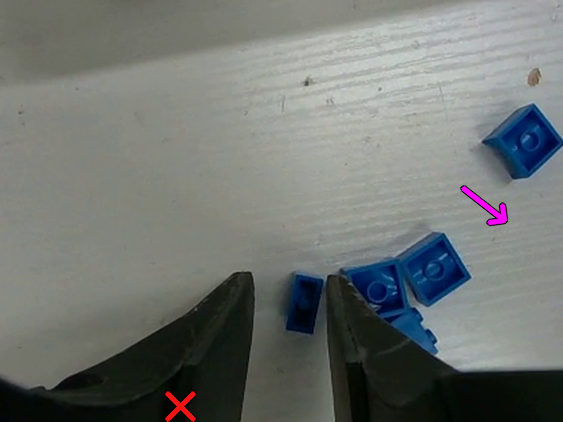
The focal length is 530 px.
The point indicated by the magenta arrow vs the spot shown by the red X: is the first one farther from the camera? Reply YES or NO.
YES
